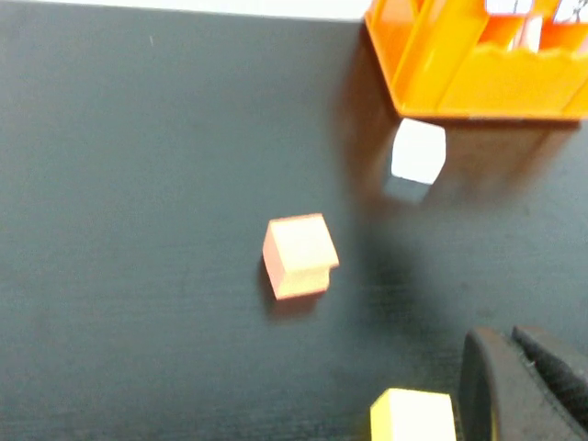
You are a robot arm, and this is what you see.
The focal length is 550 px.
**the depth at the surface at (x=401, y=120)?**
The surface at (x=401, y=120) is at a depth of 0.490 meters.

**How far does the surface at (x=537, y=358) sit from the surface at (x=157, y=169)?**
Straight-line distance, the surface at (x=157, y=169) to the surface at (x=537, y=358): 0.349 meters.

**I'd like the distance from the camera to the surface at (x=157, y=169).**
From where the picture was taken, the surface at (x=157, y=169) is about 0.409 meters away.

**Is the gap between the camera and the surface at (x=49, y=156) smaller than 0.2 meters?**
No.

